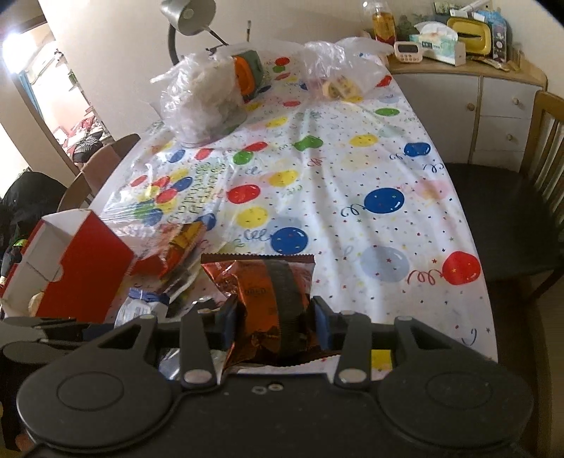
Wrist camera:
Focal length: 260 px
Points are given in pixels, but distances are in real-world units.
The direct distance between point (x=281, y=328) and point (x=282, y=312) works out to 0.8 centimetres.
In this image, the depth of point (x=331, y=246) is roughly 28.8 centimetres.
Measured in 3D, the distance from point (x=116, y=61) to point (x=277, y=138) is 98.4 centimetres.
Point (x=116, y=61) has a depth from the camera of 79.3 centimetres.
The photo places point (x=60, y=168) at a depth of 159.4 centimetres.
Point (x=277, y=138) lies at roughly 46.2 centimetres from the camera.
